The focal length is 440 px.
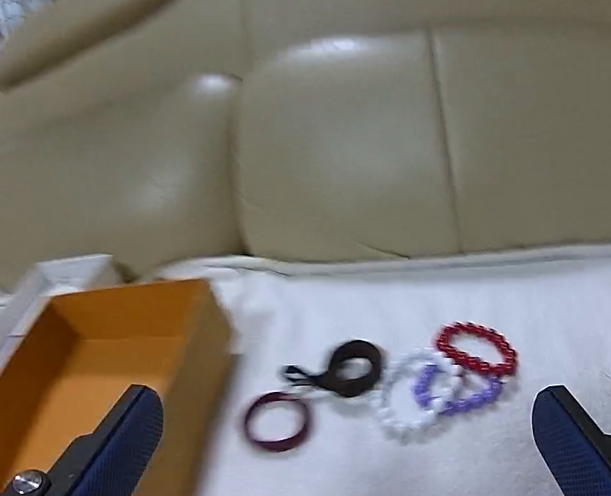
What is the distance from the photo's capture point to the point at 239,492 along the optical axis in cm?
24.0

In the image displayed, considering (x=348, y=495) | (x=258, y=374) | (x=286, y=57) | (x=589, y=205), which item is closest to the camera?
(x=348, y=495)

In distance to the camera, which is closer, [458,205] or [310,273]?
[458,205]

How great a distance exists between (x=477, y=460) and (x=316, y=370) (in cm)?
14.1

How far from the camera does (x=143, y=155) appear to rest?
0.534 m

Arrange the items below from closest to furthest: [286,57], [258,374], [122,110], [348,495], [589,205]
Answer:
[348,495], [258,374], [589,205], [286,57], [122,110]

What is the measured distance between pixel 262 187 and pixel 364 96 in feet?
0.496

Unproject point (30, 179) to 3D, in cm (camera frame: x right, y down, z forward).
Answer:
(-43.7, -11.1, 58.6)

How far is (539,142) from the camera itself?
14.60 inches

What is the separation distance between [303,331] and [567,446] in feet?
0.972

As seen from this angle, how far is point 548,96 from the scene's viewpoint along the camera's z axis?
0.372 meters

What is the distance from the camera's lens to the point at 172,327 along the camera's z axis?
371 mm

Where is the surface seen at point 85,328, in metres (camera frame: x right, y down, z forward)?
(-0.224, 0.079, 0.397)

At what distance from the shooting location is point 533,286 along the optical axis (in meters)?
0.348

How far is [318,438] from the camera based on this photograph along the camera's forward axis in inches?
10.36

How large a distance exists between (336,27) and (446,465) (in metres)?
0.529

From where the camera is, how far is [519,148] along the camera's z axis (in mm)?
376

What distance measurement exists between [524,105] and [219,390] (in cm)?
38.0

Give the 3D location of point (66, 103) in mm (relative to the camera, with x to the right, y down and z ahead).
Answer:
(-428, -257, 660)

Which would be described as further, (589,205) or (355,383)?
(589,205)

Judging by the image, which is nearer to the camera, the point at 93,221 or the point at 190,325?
the point at 190,325

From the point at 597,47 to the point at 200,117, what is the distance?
490 mm

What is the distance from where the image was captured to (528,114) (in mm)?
376
